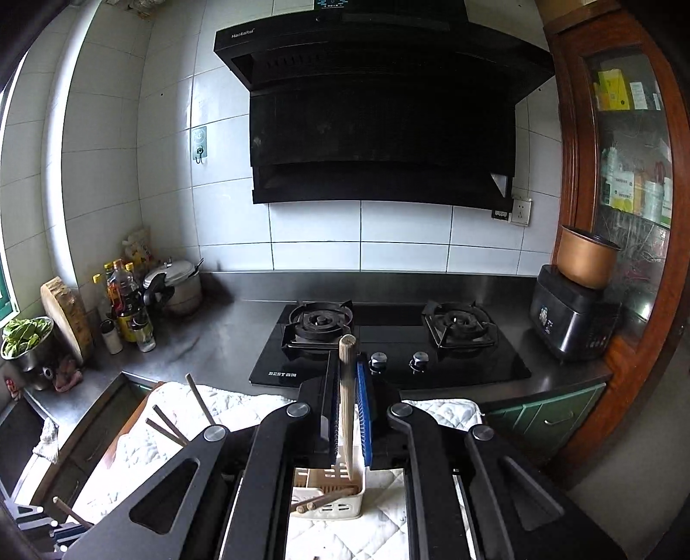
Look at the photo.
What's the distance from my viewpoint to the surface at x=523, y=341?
712 millimeters.
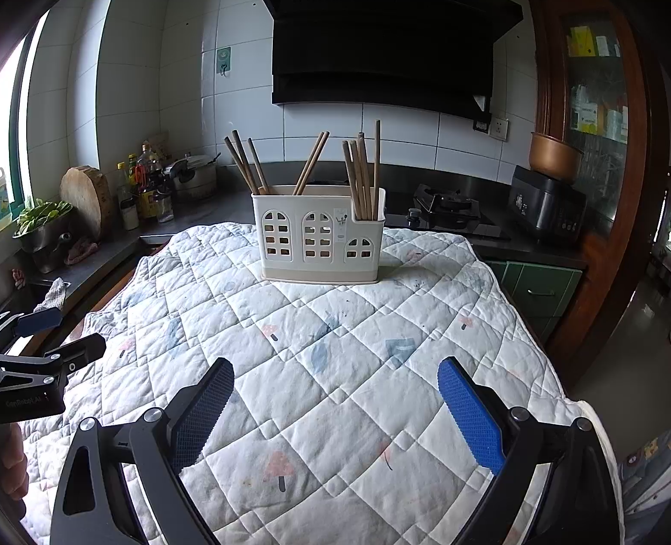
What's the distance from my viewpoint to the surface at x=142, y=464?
40 millimeters.
